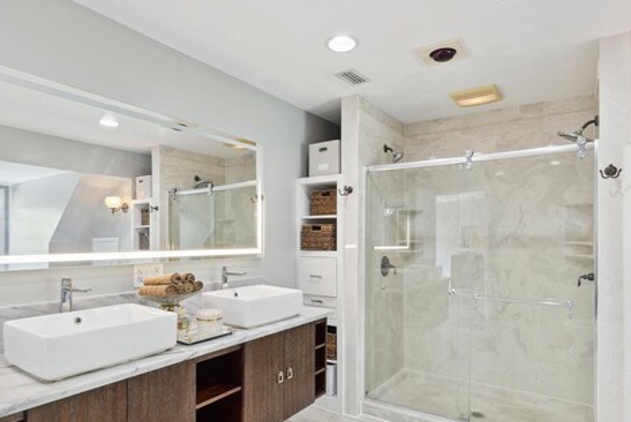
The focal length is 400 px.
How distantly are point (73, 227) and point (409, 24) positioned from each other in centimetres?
194

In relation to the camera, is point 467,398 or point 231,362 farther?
point 467,398

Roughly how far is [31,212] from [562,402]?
3.49 metres

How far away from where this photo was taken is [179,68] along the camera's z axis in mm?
2394

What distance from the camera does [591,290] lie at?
2585mm

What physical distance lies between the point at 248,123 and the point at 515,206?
2054mm

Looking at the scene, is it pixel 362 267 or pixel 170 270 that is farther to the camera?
pixel 362 267

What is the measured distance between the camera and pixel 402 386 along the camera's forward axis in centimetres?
321

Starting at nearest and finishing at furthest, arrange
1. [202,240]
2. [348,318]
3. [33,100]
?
[33,100]
[202,240]
[348,318]

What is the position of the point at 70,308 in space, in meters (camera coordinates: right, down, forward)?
(-1.10, 0.44, 1.75)

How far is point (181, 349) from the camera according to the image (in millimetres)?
1683

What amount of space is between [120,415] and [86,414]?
0.13m

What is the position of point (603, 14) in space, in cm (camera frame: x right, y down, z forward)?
(139, -94, 199)

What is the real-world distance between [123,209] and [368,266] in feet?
6.02

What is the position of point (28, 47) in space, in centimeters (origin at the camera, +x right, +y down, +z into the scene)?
(-122, -69, 176)

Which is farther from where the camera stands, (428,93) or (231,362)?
(428,93)

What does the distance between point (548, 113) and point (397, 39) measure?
66.2 inches

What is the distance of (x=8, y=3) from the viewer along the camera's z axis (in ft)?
5.59

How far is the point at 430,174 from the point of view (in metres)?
3.13

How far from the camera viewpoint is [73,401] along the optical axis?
1.32 meters

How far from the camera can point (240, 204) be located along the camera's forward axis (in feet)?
9.08

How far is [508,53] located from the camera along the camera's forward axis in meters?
2.39

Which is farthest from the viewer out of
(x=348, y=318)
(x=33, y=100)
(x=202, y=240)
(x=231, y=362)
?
(x=348, y=318)
